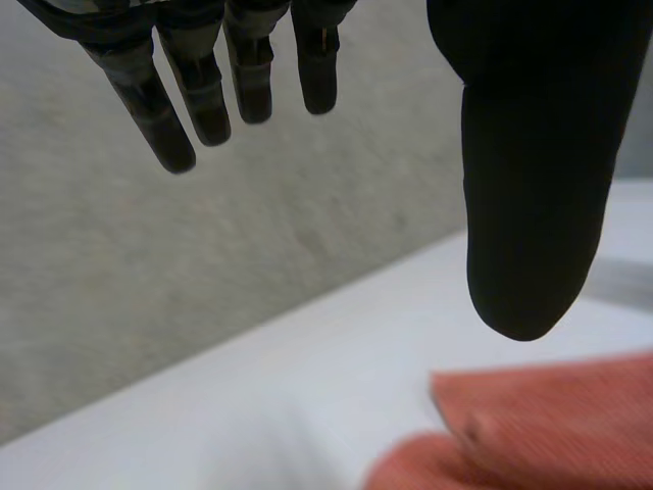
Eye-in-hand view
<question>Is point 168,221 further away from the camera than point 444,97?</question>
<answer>No.</answer>
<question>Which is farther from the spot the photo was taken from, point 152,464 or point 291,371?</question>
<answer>Point 291,371.</answer>
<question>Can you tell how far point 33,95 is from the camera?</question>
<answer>53 cm.</answer>
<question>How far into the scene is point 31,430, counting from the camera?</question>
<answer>57 cm.</answer>
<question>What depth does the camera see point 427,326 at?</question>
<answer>52 cm.</answer>
